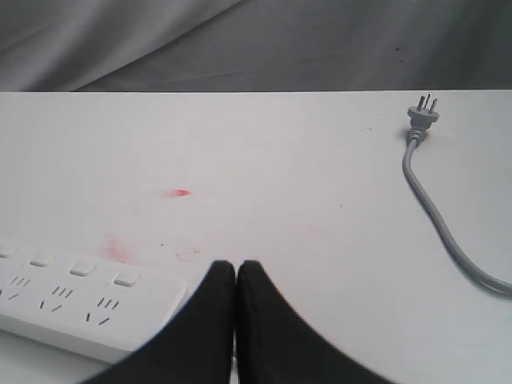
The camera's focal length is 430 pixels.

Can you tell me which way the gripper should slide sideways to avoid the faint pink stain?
right
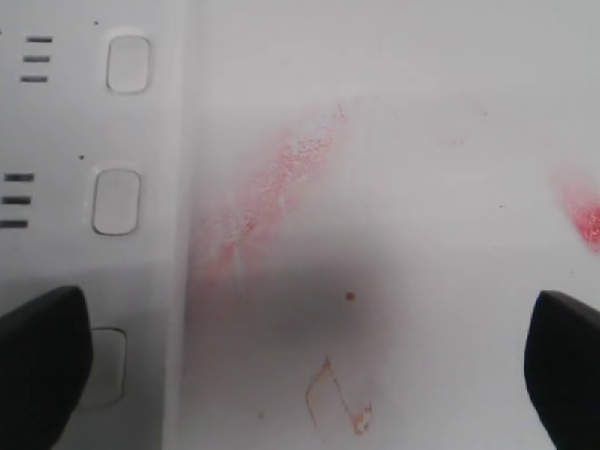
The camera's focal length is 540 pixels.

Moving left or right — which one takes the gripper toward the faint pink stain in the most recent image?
right
